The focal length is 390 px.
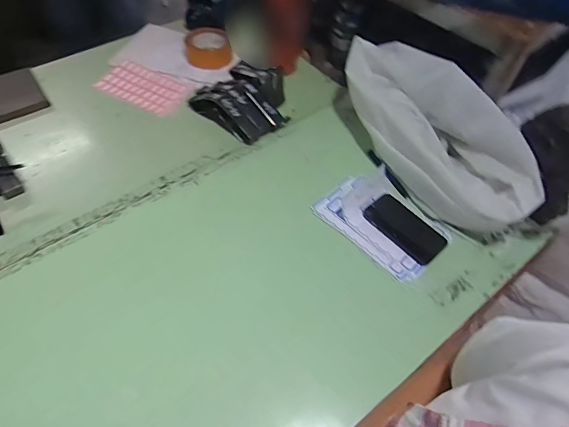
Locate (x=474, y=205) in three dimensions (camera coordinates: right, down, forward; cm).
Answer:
(30.9, -1.3, 63.5)

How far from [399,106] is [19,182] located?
71.9cm

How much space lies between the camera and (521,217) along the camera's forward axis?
2.029 ft

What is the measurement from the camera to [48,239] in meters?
0.684

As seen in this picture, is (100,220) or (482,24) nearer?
(482,24)

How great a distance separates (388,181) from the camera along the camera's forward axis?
0.786 metres

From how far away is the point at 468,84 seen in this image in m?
0.676

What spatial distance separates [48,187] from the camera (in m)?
0.746

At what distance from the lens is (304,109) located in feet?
2.954

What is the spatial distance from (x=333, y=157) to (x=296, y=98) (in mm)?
185

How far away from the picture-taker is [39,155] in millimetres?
784

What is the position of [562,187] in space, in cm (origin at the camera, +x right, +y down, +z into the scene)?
(46.6, -4.3, 65.4)

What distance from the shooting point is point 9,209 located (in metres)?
0.715

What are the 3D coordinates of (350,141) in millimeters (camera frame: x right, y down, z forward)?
(144, -156, 850)

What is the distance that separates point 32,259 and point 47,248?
0.027 meters

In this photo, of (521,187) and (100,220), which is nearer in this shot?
(521,187)

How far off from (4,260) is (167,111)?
1.426ft

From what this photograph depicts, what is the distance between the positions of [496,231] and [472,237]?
4.2 cm

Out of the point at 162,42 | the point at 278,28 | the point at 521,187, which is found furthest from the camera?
the point at 162,42

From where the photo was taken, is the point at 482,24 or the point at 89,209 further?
the point at 89,209

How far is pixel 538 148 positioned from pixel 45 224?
868mm

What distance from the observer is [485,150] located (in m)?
0.716

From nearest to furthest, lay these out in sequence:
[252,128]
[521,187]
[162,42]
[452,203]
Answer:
[521,187] < [452,203] < [252,128] < [162,42]
